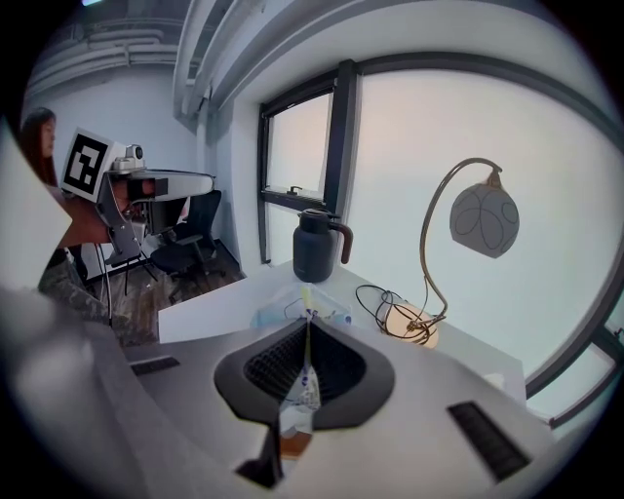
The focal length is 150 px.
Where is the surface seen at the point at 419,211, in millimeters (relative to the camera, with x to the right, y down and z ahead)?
(485, -166, 571)

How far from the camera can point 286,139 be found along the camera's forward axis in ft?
3.302

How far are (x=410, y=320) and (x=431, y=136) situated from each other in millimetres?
710

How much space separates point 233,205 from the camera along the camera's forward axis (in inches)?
50.20

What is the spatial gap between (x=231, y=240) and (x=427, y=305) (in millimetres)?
1917

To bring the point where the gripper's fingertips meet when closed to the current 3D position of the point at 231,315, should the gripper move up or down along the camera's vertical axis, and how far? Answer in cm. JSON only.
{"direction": "down", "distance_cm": 11.5}

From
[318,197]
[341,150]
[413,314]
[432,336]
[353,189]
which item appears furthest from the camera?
[318,197]

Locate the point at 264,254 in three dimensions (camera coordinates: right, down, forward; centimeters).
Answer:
(-57.1, 7.4, 172.3)

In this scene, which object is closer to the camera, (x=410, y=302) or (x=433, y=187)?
(x=433, y=187)

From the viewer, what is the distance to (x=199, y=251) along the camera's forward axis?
3.618 feet

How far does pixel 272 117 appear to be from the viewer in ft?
3.363

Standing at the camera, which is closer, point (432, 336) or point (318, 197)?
point (432, 336)

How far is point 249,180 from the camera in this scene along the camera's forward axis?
1.274 metres

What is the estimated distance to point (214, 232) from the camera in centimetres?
219.0

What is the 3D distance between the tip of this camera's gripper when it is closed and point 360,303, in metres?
0.346

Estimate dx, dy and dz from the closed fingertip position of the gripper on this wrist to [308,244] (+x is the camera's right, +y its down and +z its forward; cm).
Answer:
(-0.3, -6.6, 29.7)

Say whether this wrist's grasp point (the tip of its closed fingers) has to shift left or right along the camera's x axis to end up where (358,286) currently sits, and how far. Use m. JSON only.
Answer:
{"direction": "right", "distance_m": 0.160}

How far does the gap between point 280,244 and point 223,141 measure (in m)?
1.220

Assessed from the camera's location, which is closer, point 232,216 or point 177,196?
point 177,196

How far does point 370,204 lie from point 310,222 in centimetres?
49.3

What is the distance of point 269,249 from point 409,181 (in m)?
1.507

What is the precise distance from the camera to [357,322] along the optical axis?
34.5 centimetres

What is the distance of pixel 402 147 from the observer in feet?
1.747

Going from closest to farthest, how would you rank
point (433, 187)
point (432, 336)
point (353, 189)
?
point (432, 336) → point (433, 187) → point (353, 189)

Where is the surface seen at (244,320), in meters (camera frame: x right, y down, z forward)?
(-0.166, 0.175, 0.322)

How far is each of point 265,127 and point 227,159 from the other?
0.458m

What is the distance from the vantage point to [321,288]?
1.472 ft
